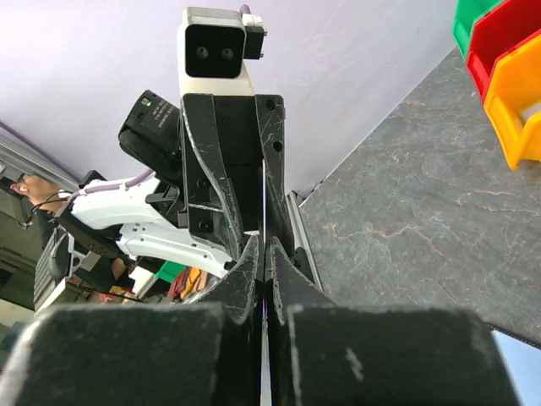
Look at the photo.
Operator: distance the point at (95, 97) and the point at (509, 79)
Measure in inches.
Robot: Approx. 27.9 inches.
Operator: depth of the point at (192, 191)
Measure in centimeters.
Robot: Approx. 23.2 centimeters.
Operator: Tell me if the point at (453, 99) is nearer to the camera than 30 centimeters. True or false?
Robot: False.
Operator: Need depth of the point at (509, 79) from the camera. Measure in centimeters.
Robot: Approx. 39.7 centimeters.
